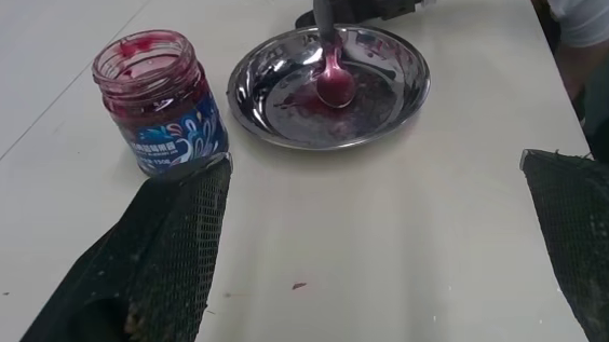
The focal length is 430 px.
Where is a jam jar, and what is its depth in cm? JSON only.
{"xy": [150, 78], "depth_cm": 21.8}
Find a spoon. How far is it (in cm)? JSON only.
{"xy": [335, 82], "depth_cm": 30.4}
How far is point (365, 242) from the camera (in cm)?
22.7
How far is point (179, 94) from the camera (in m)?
0.229
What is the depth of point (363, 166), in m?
0.266
